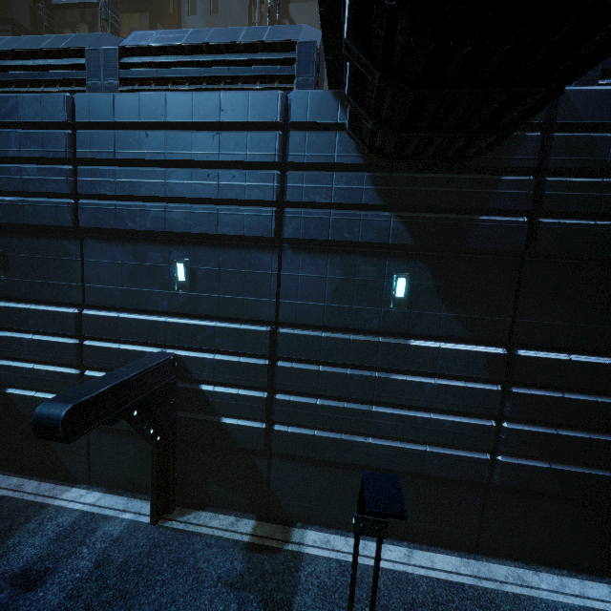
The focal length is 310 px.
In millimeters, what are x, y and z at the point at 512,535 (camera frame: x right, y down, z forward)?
(5592, 6212, 8266)

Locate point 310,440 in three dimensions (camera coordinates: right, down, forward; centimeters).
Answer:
(15, 378, 854)

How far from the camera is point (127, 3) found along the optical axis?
70.9 ft

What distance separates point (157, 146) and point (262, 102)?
3033mm

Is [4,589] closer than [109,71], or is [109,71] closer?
[4,589]

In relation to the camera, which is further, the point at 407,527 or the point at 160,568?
the point at 407,527

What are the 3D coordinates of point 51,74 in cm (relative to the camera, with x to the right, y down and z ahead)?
(-731, -663, 878)

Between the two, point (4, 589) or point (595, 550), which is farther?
point (595, 550)

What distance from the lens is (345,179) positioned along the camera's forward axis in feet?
24.8

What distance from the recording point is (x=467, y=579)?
779 cm

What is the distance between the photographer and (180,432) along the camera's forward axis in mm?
9094

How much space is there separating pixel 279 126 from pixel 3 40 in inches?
371

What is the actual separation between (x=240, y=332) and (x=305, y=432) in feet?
11.0

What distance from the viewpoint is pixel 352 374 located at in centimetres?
813

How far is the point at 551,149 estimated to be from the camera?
6863 millimetres

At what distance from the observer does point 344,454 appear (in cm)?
845

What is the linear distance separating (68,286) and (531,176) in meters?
12.8

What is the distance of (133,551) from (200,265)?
25.3ft

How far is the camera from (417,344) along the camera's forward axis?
781 centimetres

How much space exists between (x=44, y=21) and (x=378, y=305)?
27.6 meters

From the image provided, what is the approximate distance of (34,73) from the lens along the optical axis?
348 inches
